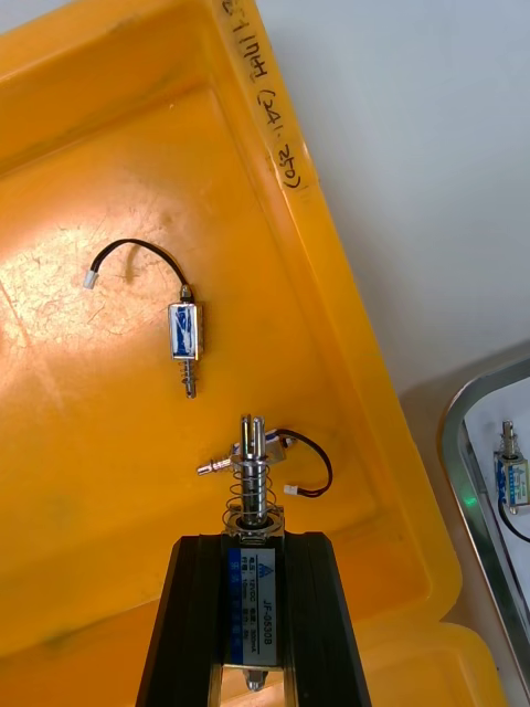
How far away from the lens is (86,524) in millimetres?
268

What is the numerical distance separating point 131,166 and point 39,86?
62 mm

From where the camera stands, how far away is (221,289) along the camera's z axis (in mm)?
243

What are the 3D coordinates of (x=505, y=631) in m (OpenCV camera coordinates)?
(0.151, 0.173, 0.258)

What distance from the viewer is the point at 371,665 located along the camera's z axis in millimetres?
213

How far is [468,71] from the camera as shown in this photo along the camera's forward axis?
0.748 feet

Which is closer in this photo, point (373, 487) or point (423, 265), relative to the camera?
point (423, 265)

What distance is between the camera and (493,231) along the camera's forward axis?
0.242 m

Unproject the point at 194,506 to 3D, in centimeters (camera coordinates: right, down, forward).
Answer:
(-3.7, 10.1, 26.7)

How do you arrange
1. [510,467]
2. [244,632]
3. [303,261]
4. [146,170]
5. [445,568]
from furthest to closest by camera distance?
1. [510,467]
2. [146,170]
3. [445,568]
4. [303,261]
5. [244,632]

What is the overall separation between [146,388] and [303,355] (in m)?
0.093

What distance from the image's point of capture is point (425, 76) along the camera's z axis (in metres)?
0.228

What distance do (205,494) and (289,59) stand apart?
9.82 inches

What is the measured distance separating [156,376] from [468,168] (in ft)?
0.688

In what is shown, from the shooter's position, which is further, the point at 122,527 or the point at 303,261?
the point at 122,527

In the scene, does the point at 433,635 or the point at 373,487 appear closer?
the point at 433,635

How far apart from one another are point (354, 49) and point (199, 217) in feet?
0.392

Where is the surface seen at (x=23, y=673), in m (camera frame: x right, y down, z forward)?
(-0.145, 0.208, 0.270)

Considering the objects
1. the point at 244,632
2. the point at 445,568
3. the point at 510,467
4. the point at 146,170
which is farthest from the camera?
the point at 510,467

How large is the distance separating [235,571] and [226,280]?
171 mm

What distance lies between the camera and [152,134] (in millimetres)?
228

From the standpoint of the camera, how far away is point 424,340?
0.252 m

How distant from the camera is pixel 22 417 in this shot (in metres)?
0.254
